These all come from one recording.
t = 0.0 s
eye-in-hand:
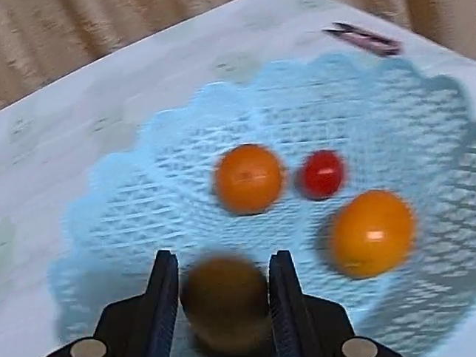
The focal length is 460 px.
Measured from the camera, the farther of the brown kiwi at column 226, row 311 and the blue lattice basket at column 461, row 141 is the blue lattice basket.
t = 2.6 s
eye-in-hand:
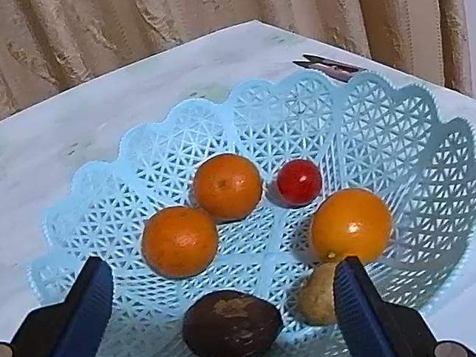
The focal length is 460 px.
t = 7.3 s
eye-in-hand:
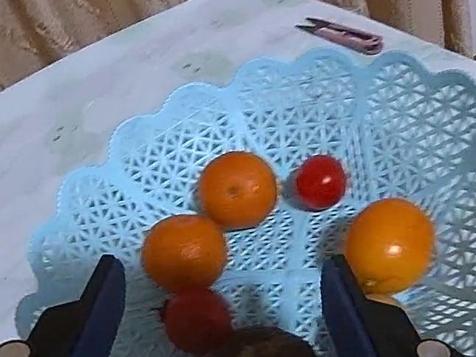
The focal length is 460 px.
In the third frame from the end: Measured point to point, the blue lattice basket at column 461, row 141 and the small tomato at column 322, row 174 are 76 mm apart.
